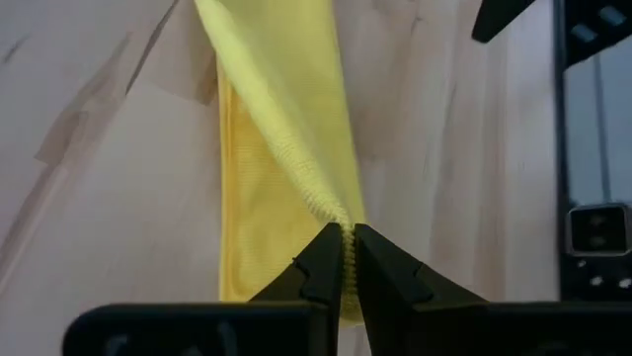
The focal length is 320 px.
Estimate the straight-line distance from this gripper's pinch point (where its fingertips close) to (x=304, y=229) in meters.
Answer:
0.088

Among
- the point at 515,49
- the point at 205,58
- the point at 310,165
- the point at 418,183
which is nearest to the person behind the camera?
the point at 310,165

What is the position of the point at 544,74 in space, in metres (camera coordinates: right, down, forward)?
(0.247, -0.116, 0.345)

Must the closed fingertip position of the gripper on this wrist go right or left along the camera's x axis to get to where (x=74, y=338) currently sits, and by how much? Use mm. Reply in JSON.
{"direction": "left", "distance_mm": 38}

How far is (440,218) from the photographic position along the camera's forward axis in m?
0.245

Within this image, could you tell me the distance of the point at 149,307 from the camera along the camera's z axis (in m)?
0.035

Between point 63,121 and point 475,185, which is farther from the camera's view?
point 475,185

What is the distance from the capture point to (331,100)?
0.221 m

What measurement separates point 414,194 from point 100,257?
202mm

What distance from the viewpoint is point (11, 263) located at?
0.478 ft

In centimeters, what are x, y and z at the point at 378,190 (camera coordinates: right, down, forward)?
(4.3, 0.7, 23.0)

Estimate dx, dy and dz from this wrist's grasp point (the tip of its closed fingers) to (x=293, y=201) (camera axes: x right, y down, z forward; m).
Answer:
(-0.026, -0.007, 0.088)

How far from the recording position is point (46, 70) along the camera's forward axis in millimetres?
169

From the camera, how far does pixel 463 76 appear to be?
0.294 meters

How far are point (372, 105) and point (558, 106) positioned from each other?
238 millimetres

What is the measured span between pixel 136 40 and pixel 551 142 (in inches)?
14.67

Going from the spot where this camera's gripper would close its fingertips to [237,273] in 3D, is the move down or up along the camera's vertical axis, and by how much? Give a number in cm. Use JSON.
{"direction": "down", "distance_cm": 3.3}

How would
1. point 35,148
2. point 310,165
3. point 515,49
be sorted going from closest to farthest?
point 310,165 < point 35,148 < point 515,49

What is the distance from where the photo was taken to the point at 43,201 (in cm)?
15.6

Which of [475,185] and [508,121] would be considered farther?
[508,121]

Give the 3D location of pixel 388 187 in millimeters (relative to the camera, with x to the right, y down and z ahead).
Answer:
(51, 5, 234)

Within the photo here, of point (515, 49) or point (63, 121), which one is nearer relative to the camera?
point (63, 121)

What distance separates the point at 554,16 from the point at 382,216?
365 mm

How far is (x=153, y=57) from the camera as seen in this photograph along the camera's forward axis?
0.630 feet

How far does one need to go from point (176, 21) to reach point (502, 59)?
0.997 ft

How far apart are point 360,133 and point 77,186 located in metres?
0.175

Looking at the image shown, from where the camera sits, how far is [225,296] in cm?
17.4
